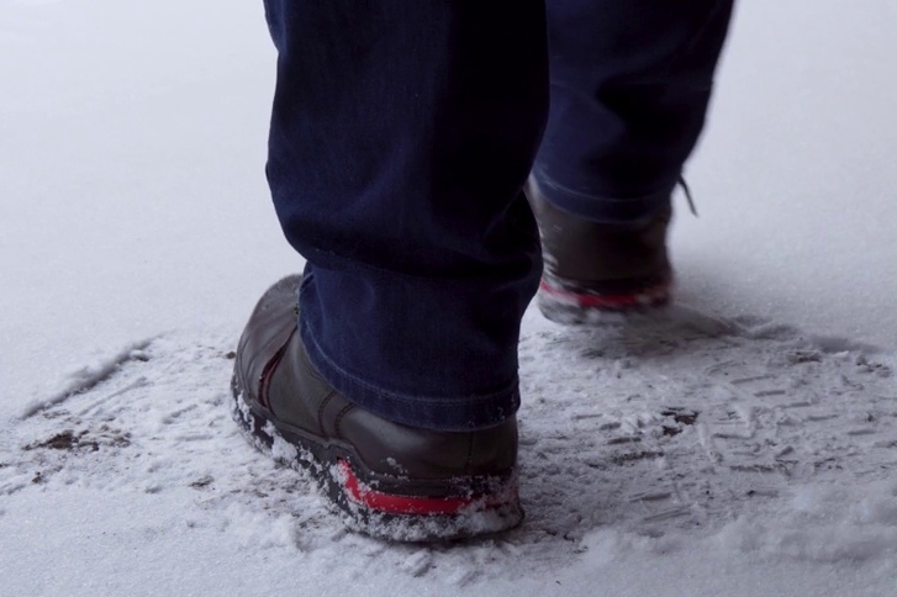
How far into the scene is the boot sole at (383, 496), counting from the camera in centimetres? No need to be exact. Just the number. 134
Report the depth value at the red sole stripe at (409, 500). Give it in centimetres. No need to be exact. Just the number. 134
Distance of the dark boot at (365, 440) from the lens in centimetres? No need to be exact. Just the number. 134
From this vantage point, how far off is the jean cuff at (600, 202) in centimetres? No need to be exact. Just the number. 168
